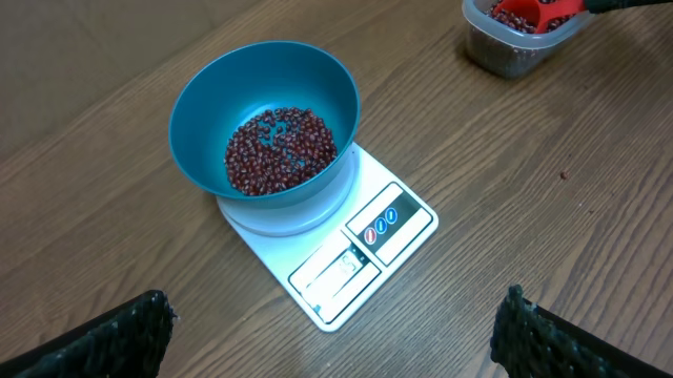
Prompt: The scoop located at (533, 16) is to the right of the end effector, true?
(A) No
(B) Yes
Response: (B) Yes

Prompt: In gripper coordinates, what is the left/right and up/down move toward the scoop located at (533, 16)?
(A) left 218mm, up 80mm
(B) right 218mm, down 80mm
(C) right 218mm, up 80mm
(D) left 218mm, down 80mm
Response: (C) right 218mm, up 80mm

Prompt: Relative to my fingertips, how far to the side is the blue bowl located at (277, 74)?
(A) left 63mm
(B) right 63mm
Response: (A) left 63mm

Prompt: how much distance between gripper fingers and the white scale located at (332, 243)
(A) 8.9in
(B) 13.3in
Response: (A) 8.9in

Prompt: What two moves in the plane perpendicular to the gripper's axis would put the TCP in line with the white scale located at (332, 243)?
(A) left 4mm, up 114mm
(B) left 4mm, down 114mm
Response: (B) left 4mm, down 114mm

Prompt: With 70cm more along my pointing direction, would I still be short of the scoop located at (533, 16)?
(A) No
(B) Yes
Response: (A) No

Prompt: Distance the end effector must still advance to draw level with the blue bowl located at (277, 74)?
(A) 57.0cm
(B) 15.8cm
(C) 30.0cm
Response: (C) 30.0cm

